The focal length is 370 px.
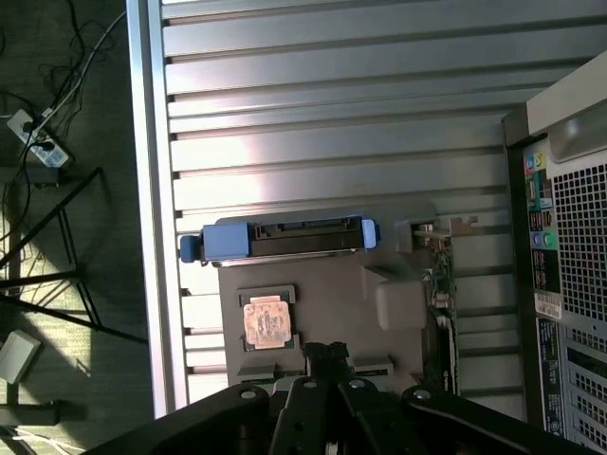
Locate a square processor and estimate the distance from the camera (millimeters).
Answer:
[264, 321], 353 millimeters

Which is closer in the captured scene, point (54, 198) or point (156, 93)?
point (156, 93)

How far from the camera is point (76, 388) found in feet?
3.960

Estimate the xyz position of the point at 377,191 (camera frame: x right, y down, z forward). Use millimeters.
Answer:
(75, -40, 369)

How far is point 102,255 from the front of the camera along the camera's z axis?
1.205 m

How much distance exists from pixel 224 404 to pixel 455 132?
0.353 metres

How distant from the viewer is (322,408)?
91 mm

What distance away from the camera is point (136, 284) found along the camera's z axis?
1198 mm

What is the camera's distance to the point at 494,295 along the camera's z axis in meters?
0.364

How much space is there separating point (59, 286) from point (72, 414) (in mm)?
421

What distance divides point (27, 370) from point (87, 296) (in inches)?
14.60

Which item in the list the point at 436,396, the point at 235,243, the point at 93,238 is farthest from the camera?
the point at 93,238

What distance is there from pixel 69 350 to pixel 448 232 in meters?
1.343

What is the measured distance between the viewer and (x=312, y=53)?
37.3cm

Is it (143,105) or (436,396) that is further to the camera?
(143,105)

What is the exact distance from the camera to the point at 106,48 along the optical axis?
121.8cm

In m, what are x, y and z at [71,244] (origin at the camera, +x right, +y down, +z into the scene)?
(-0.712, 0.037, 1.142)

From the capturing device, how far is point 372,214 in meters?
0.365
